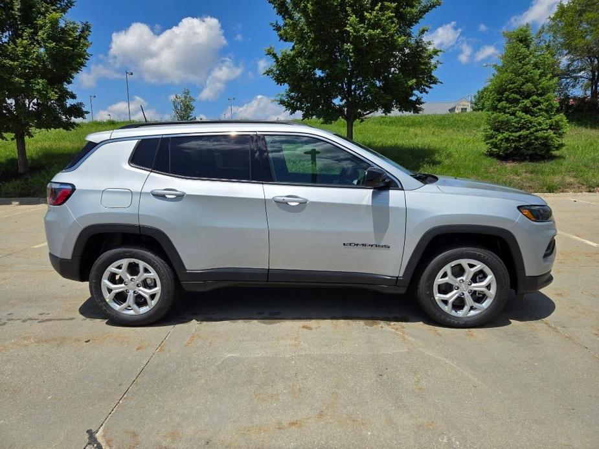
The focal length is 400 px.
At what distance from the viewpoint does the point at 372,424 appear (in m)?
2.41

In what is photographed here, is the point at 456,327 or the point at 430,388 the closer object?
the point at 430,388

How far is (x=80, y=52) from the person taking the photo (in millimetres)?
12898

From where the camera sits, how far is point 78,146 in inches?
748

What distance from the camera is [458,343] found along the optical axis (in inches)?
132

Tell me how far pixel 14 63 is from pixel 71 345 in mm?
11963

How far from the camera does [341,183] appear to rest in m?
3.60

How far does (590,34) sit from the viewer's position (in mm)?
28266

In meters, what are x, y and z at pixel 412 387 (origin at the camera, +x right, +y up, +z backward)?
(0.77, -1.12, -2.77)

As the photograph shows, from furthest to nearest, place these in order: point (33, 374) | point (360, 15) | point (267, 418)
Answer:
point (360, 15) > point (33, 374) > point (267, 418)

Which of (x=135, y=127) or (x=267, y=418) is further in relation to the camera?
(x=135, y=127)

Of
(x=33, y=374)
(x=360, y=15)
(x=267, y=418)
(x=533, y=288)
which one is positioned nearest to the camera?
(x=267, y=418)

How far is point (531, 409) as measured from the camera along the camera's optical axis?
8.30 feet

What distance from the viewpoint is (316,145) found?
12.0ft

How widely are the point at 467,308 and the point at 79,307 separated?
12.6ft

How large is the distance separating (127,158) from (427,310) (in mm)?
3018

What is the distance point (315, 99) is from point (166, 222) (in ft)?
40.0

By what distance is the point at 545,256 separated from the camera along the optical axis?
3551mm

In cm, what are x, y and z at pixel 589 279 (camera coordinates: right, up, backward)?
(359, -68, -499)

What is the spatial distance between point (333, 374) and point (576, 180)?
14.1 meters

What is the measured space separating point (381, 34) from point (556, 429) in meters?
12.4

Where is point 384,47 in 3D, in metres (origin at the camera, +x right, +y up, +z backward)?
(2.73, 5.69, -12.96)
